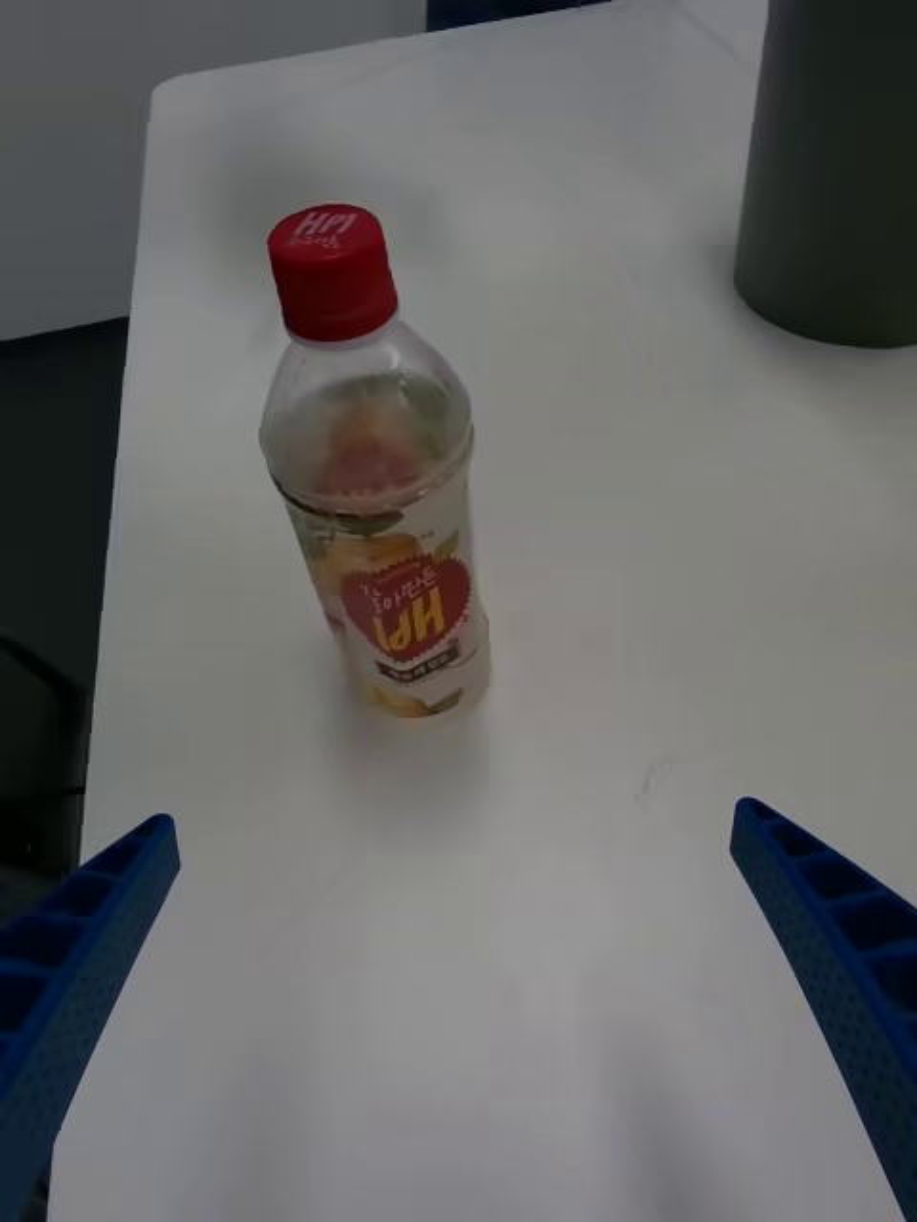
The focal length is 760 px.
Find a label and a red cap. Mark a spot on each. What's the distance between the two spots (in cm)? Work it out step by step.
Label: pixel (407, 615), depth ≈ 26.9 cm
Red cap: pixel (333, 273), depth ≈ 18.2 cm
Offset in the image plane ≈ 8.4 cm
Depth offset = 26.9 - 18.2 = 8.7 cm
Distance = √(offset in the image plane² + depth offset²) = √(8.4² + 8.7²) = 12.1 cm
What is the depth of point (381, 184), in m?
0.639
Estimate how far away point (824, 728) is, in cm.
32.0
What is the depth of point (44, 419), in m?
1.731
